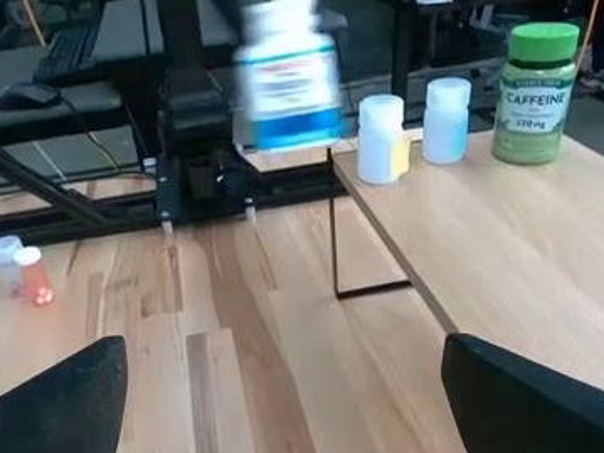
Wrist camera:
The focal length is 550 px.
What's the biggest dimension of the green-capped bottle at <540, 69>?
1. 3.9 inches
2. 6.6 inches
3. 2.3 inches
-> 1.
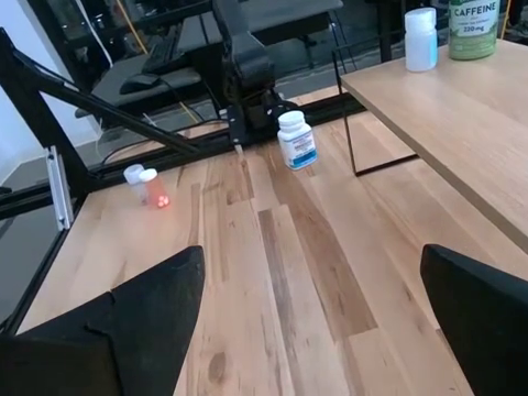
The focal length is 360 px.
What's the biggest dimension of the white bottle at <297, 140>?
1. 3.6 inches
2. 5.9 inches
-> 1.
